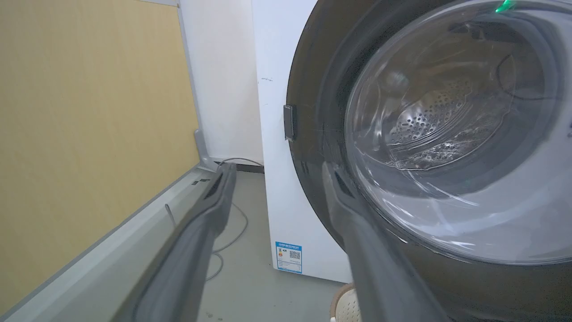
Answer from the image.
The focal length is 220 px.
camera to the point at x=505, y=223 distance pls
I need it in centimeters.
The depth is 38.4 centimeters.
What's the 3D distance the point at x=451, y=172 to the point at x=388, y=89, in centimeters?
Close to 20.7 centimeters.
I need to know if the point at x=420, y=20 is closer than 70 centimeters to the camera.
yes
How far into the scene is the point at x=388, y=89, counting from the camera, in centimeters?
Close to 37.0 centimeters.
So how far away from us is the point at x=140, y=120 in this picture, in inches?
30.5 inches, roughly.
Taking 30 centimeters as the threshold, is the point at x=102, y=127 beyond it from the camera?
yes
